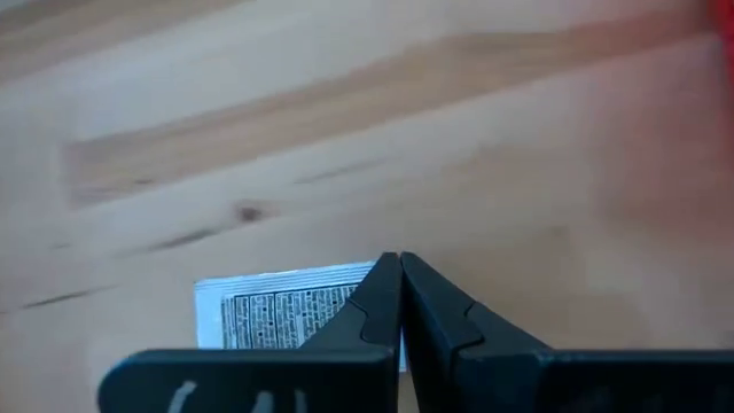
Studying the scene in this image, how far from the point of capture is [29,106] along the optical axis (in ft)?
0.413

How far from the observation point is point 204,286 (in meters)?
0.110

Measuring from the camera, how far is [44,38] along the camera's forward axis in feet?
0.422

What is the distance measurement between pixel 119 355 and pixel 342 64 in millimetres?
111

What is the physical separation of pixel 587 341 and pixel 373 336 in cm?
7.0

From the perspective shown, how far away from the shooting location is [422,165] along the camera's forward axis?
0.108 m

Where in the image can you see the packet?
[340,299]

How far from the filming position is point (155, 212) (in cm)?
11.6

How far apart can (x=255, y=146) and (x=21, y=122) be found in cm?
8.5

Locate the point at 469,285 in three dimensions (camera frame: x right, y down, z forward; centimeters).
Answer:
(2.8, 2.1, 10.3)

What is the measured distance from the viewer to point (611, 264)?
0.099 metres

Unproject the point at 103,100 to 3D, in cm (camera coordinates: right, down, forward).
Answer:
(-8.9, -3.7, 12.3)

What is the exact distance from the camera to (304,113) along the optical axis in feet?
0.376

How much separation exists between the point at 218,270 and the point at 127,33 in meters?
0.088

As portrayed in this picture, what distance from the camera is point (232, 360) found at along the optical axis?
0.034 m

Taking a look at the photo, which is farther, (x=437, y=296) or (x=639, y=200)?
(x=639, y=200)
